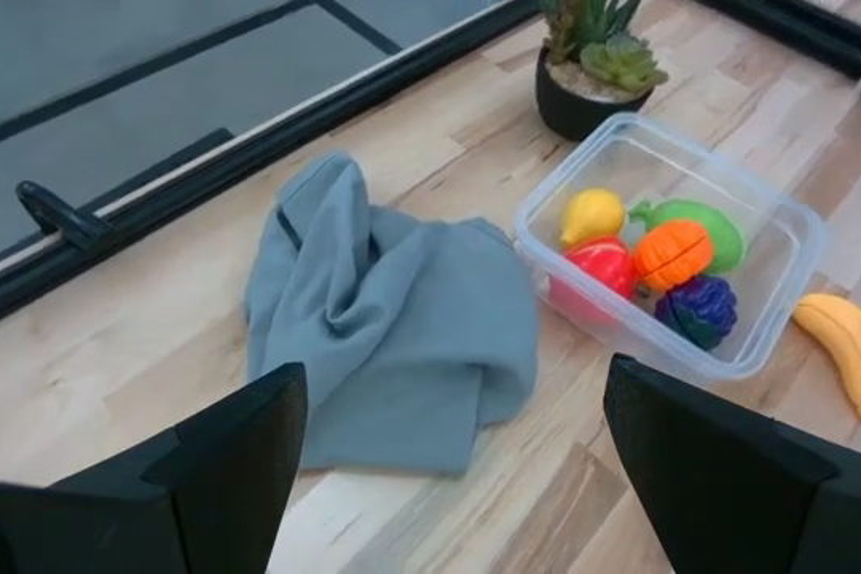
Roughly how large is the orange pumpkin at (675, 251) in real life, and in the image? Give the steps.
Real span ≈ 5.4 cm
Edges: (636, 271), (708, 235)
Span in pixels = √((708 - 636)² + (271 - 235)²) = 80 px
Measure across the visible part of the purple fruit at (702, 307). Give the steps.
Real span ≈ 4.2 cm
Edges: (675, 289), (732, 327)
Span in pixels = √((732 - 675)² + (327 - 289)²) = 69 px
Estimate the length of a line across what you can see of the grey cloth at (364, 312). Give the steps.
Real span ≈ 18.6 cm
Edges: (245, 308), (537, 318)
Span in pixels = √((537 - 245)² + (318 - 308)²) = 292 px
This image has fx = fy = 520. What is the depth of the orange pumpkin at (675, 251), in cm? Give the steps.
Distance = focal length × real span / span in pixels = 520 × 5.4 / 80 = 35.1 cm
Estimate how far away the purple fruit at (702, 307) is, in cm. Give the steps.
Distance = focal length × real span / span in pixels = 520 × 4.2 / 69 = 31.7 cm
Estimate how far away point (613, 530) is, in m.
0.302
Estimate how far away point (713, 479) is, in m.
0.073
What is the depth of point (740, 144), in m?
0.496
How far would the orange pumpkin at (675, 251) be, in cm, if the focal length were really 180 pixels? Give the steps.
Distance = focal length × real span / span in pixels = 180 × 5.4 / 80 = 12.2 cm
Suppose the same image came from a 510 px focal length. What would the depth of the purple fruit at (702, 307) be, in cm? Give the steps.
Distance = focal length × real span / span in pixels = 510 × 4.2 / 69 = 31.0 cm
